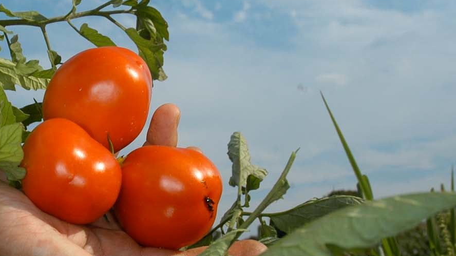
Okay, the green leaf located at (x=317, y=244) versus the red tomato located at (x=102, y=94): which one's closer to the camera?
The green leaf.
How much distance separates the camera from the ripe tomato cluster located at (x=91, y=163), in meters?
About 0.510m.
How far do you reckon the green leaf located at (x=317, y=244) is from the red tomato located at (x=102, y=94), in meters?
About 0.247m.
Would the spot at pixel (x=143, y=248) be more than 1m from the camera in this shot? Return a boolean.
False
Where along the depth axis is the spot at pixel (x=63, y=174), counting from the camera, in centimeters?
About 49.9cm.
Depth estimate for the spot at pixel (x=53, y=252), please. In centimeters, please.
About 45.3cm.
